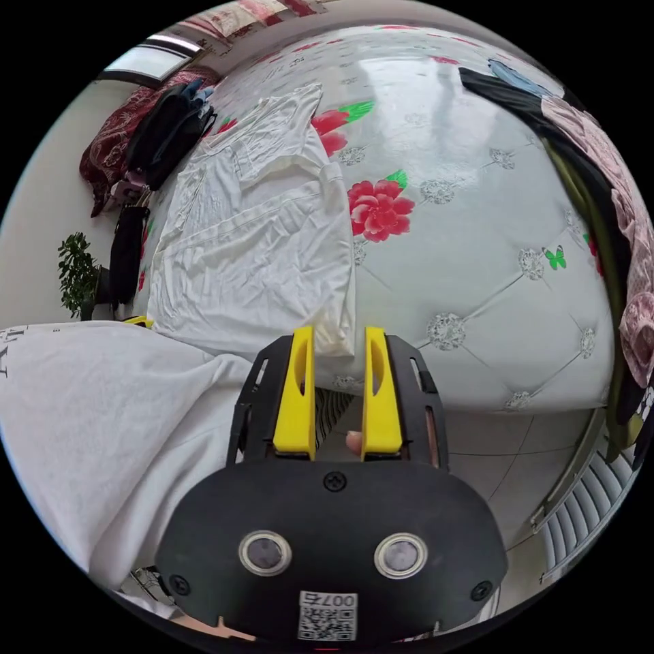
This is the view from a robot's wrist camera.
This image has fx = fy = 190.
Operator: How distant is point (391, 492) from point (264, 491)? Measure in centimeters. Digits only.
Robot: 3
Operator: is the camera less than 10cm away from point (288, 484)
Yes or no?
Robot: yes
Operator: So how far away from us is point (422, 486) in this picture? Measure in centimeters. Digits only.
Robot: 4
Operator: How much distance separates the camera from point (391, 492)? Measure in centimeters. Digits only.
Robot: 4
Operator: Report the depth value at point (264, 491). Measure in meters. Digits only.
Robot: 0.04
